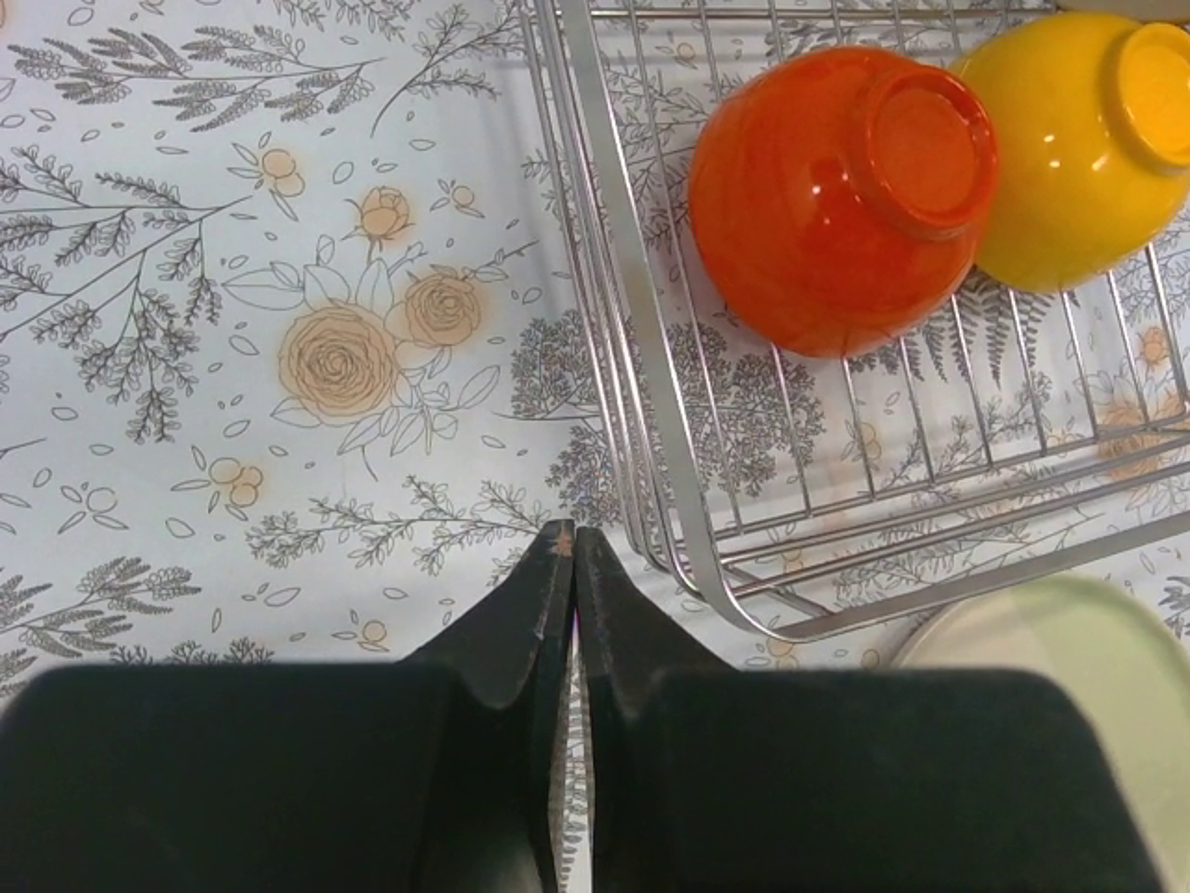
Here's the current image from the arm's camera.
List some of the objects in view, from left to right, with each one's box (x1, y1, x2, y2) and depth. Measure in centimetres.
metal dish rack: [521, 0, 1190, 642], 33.2 cm
orange bowl: [690, 48, 997, 357], 22.2 cm
pale green plate: [894, 575, 1190, 891], 32.6 cm
yellow bowl: [954, 13, 1190, 292], 25.4 cm

